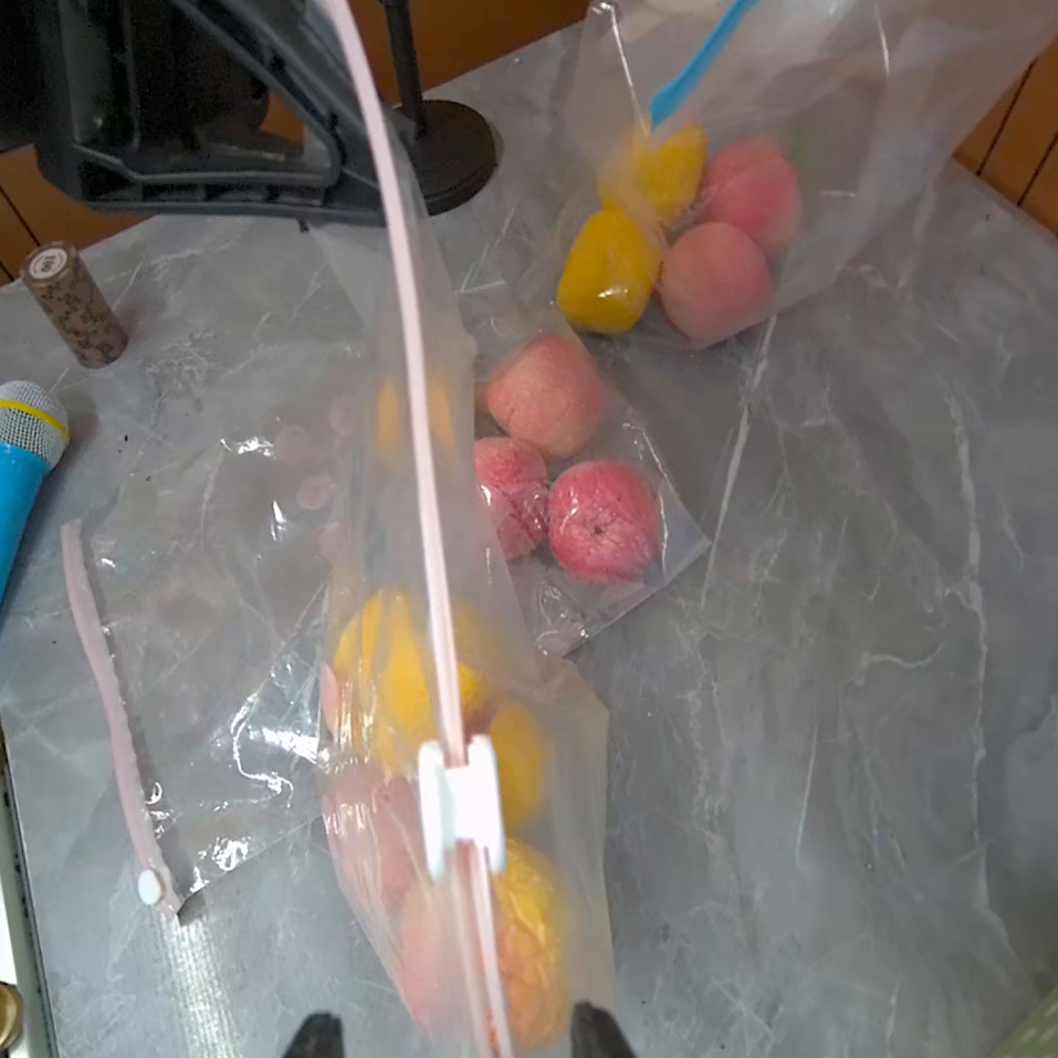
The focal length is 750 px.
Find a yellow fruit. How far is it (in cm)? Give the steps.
Pixel: (609, 273)
Edge pixels: (568, 257), (653, 289)
Size in the image = √((653 - 568)² + (289 - 257)²) = 91 px
Real size ≈ 5.5 cm
Depth = focal length · real size / size in the image = 750 · 5.5 / 91 = 45.3 cm
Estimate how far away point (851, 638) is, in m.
0.384
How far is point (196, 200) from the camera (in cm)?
16.8
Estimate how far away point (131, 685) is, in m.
0.424
